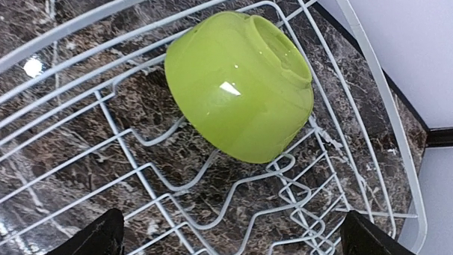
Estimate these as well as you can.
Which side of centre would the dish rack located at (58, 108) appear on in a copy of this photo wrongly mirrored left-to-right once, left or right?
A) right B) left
A
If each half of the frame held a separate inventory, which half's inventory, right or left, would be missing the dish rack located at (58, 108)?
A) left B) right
B
